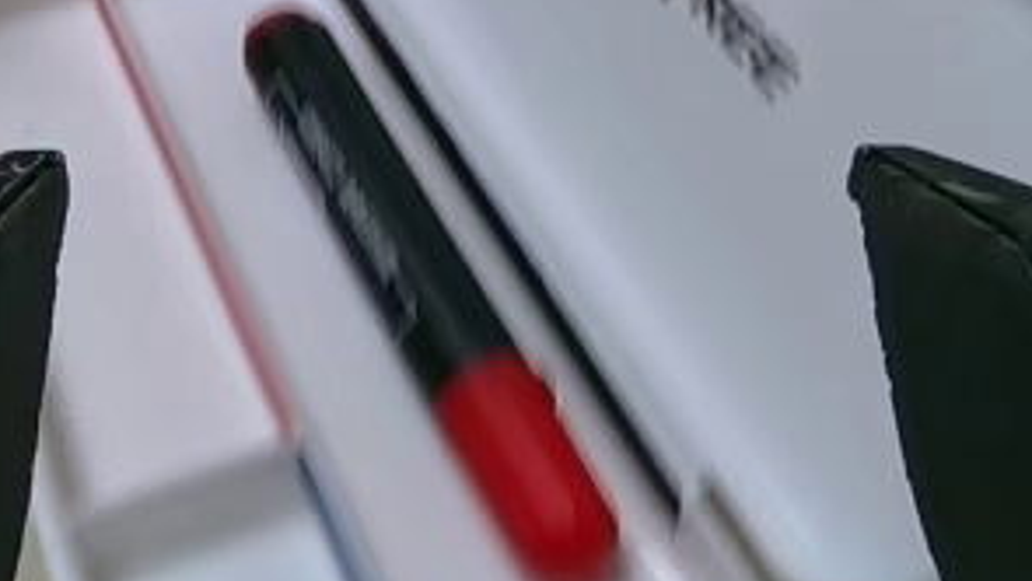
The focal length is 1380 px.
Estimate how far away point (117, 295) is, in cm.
23.7
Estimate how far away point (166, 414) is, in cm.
22.0
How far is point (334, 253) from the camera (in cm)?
24.2
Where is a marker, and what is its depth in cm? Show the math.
Pixel: (488, 393)
Edges: (388, 326), (470, 278)
Span in pixels = sqrt((470 - 388)**2 + (326 - 278)**2) = 95 px
Actual span ~ 1.5 cm
Distance = focal length * actual span / span in pixels = 1380 * 1.5 / 95 = 21.8 cm
